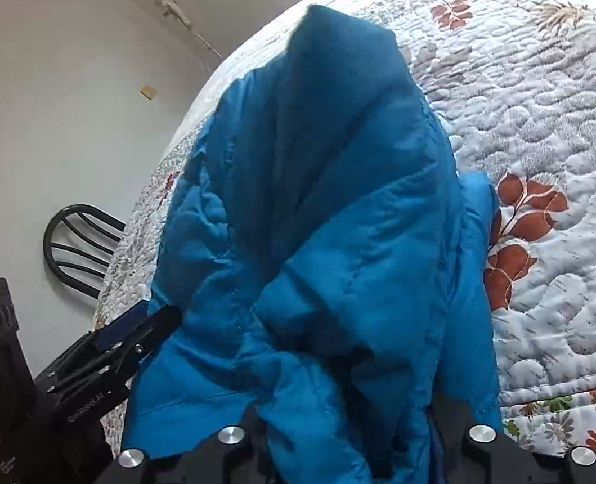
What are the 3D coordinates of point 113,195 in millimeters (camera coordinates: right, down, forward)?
(-843, -227, 1405)

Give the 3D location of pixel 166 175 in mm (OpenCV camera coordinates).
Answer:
(-317, -163, 781)

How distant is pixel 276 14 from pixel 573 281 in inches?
81.27

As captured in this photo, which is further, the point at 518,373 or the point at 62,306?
the point at 62,306

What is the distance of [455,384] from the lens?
0.09 meters

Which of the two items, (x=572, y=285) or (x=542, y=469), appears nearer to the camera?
(x=542, y=469)

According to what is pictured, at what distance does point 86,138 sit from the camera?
134.6 cm

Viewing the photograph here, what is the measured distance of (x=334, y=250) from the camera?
0.10m

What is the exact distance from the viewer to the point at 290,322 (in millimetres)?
98

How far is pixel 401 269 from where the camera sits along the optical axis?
8.8cm

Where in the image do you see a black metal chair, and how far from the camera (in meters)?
[76, 247], 1.191 meters

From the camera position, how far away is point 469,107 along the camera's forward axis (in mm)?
219

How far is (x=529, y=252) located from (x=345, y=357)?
0.382ft

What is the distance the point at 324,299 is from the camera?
9.0 centimetres

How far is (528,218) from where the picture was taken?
0.15m

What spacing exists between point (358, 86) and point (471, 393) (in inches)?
4.17

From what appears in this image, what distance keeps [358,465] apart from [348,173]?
83 millimetres

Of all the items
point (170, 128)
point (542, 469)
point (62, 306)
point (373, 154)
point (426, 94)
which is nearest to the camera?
point (542, 469)
